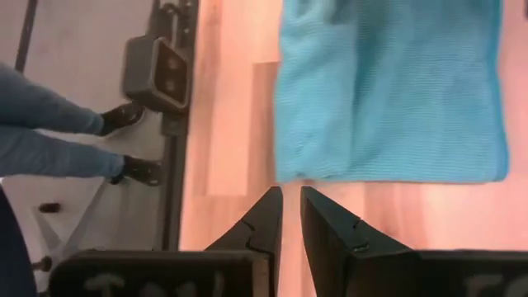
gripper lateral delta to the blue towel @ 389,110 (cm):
7.8 to the right
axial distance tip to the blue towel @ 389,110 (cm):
9.1
